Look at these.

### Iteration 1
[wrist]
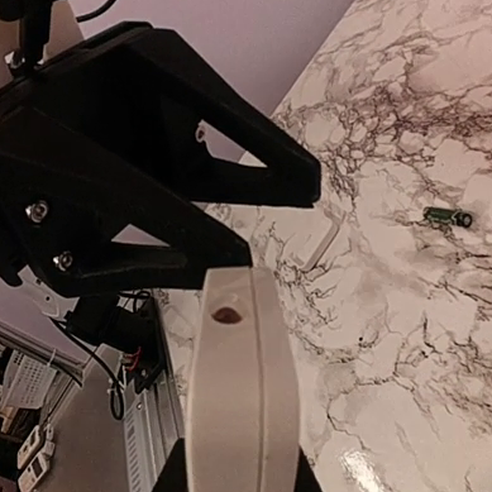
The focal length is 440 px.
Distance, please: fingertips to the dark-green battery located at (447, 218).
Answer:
About 25.7 centimeters

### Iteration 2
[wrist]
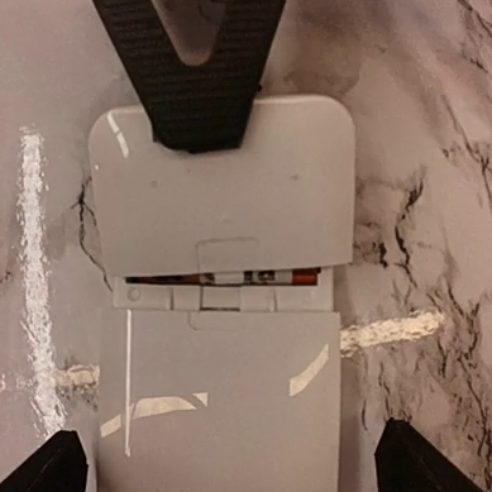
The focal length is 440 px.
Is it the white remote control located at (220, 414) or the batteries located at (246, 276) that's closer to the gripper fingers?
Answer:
The white remote control
